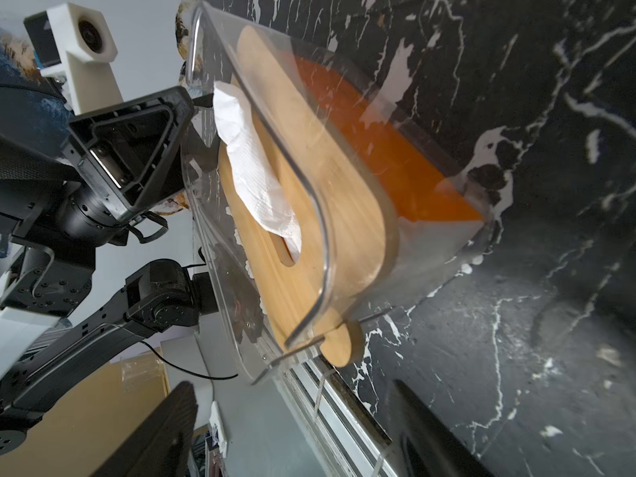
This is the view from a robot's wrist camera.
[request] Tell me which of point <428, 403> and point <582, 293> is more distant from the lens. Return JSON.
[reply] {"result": "point <428, 403>"}
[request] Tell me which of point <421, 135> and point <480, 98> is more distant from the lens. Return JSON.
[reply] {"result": "point <421, 135>"}
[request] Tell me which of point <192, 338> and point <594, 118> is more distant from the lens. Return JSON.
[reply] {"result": "point <192, 338>"}
